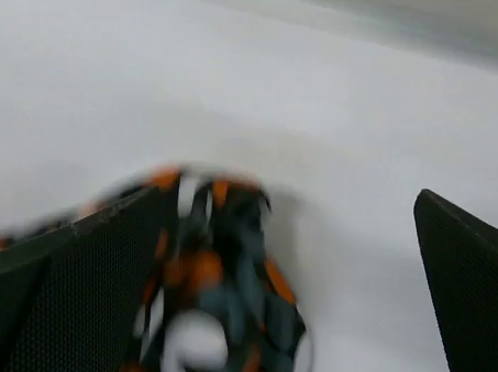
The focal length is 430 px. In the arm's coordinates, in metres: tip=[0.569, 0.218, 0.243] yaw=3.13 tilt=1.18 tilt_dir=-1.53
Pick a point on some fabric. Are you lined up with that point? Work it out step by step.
Fabric: pixel (208, 359)
Going straight down, the gripper lands at: (330, 245)
Gap right in the picture ≈ -0.072 m
Gap up in the picture ≈ -0.076 m
Picture right, in the arm's axes = (cos(yaw), sin(yaw)) = (cos(3.13), sin(3.13)) = (-1.000, 0.012)
Picture up, in the arm's axes = (-sin(yaw), cos(yaw)) = (-0.012, -1.000)
Move = gap right · picture right + gap up · picture up = -0.072 · (-1.000, 0.012) + (-0.076) · (-0.012, -1.000) = (0.073, 0.075) m
Target = tip + move = (0.569, 0.218) + (0.073, 0.075) = (0.642, 0.293) m
Length of the move = √(0.073² + 0.075²) = 0.105 m
Lined up (within 0.02 m)? 0.105 ≥ 0.02, so no
